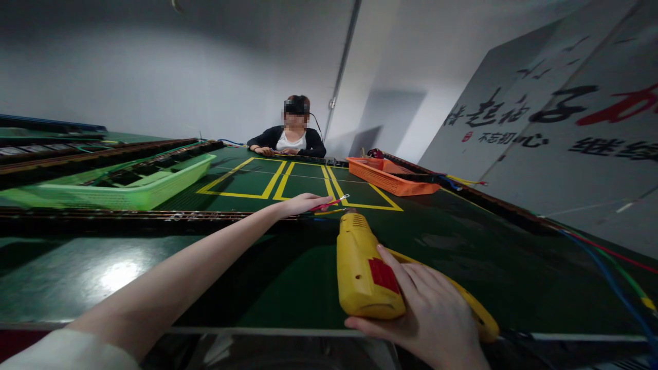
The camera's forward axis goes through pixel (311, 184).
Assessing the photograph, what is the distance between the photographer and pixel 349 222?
12.16 inches

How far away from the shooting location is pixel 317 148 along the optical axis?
127.3cm

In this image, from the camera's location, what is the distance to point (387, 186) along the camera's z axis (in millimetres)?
664

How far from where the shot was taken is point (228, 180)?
57.3 centimetres

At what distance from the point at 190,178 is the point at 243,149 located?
891 millimetres

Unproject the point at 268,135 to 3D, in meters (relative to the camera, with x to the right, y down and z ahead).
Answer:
(-0.316, -0.487, 1.223)

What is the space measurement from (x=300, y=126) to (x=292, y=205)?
1.118 meters

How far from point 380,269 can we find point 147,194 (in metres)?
0.438

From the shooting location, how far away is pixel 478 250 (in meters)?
0.364

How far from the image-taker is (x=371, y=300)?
0.547 ft

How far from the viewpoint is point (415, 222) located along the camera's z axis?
44.8 cm

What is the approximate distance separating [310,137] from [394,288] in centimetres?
128.0

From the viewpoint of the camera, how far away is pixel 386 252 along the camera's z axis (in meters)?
0.227

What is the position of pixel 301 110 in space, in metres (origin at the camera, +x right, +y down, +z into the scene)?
(-0.070, -0.711, 1.175)

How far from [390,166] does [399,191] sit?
0.376 meters

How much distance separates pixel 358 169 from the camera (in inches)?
31.44

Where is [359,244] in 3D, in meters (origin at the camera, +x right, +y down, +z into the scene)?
(0.070, 0.116, 0.241)
